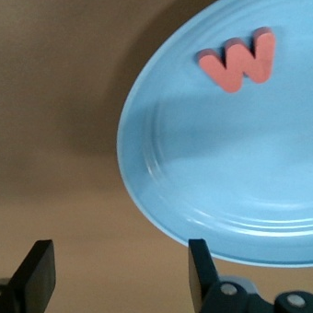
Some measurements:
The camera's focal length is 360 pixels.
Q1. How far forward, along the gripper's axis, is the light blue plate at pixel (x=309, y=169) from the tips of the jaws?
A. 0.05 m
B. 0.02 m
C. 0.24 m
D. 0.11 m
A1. A

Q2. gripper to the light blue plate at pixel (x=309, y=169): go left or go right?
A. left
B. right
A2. B

